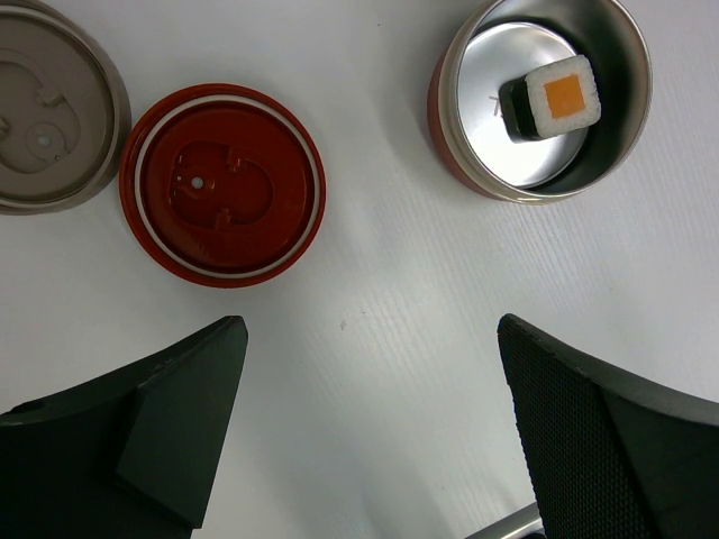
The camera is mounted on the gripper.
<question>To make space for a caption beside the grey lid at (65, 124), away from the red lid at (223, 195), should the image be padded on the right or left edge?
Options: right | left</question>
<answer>left</answer>
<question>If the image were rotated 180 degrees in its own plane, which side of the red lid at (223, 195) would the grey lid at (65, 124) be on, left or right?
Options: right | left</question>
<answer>right</answer>
